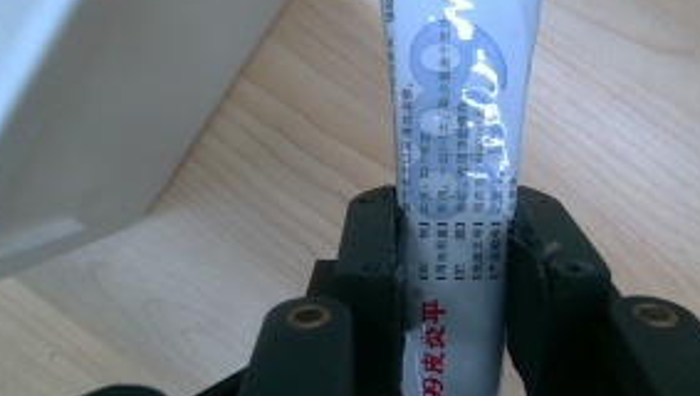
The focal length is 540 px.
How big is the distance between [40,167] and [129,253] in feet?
0.390

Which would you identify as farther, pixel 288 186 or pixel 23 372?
pixel 23 372

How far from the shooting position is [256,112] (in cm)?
23.4

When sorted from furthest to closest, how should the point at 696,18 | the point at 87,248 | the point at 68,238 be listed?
the point at 87,248 → the point at 696,18 → the point at 68,238

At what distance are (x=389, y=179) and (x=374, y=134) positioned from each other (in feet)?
0.065

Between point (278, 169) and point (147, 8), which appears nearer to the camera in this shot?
point (147, 8)

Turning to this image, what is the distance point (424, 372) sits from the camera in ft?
0.317

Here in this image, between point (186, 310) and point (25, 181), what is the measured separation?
0.417ft

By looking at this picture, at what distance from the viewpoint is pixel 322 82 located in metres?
0.228

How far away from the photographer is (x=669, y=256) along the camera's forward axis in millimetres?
217

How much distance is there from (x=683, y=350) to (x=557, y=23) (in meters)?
0.180

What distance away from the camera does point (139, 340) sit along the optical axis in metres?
0.255

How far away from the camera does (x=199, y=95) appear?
0.205 m

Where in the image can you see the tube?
(458, 154)

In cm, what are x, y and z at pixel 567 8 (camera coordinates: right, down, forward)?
(8.8, -7.7, 21.0)

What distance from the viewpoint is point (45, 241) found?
0.551ft

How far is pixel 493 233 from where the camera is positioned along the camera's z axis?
0.087 meters

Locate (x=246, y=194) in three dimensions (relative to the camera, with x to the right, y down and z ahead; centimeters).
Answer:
(-4.4, -0.2, 23.9)
